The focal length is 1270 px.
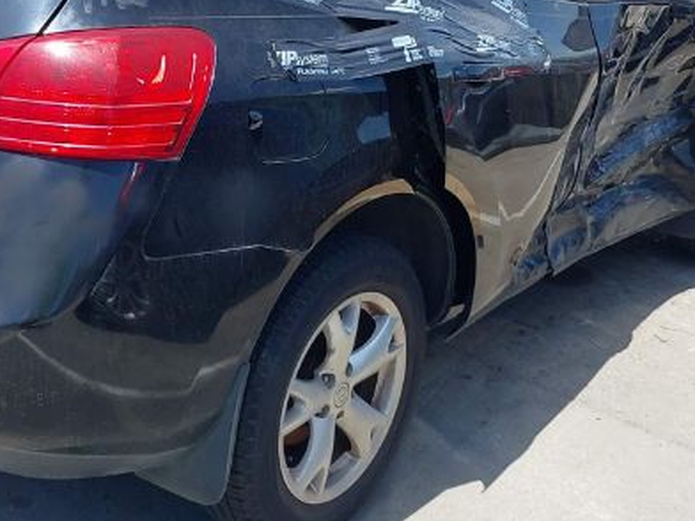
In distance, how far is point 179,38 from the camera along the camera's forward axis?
2.57 metres

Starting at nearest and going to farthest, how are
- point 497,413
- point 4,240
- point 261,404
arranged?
1. point 4,240
2. point 261,404
3. point 497,413

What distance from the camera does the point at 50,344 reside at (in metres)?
2.44

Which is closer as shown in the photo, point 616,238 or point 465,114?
point 465,114

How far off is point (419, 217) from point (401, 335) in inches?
12.4

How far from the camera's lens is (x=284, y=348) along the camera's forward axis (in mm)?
2872

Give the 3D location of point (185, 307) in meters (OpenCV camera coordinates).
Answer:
(-0.33, 0.10, 2.58)

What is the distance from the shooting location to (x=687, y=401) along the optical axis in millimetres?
4444

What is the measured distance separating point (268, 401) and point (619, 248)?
3.33 m

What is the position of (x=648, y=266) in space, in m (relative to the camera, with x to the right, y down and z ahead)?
(1.31, 0.02, 5.70)

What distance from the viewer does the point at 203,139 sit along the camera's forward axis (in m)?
2.56

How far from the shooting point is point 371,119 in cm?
299

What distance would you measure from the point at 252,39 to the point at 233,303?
0.57 meters

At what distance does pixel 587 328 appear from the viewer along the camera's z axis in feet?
16.1

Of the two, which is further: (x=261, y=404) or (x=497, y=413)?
(x=497, y=413)

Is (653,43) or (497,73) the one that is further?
(653,43)

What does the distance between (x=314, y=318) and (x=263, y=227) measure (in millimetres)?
329

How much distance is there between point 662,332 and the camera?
197 inches

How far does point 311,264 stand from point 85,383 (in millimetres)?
668

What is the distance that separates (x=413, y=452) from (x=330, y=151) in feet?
4.23

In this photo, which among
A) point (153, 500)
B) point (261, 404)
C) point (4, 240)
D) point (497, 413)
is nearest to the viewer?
point (4, 240)

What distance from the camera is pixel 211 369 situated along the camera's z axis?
106 inches

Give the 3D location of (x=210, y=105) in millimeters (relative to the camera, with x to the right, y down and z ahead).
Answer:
(-280, -316, 2573)
